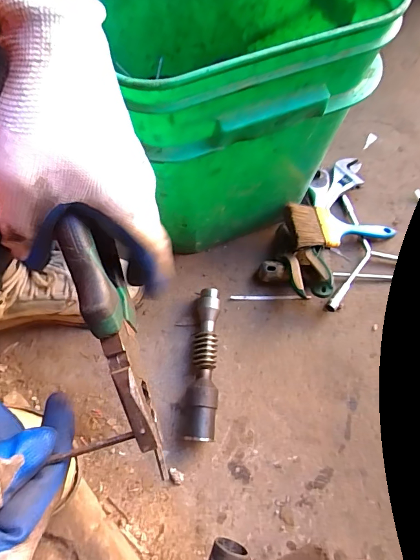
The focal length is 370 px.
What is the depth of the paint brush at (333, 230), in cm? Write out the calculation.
Edge pixels: (287, 229), (393, 229)
True size across the view ~ 16.9 cm
Apparent size = 393 - 287 = 106 px
Depth = focal length * true size / apparent size = 370 * 16.9 / 106 = 59.0 cm
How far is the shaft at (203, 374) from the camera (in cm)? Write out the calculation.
Edge pixels: (207, 288), (199, 442)
True size across the view ~ 21.8 cm
Apparent size = sqrt((207 - 199)**2 + (442 - 288)**2) = 154 px
Depth = focal length * true size / apparent size = 370 * 21.8 / 154 = 52.4 cm
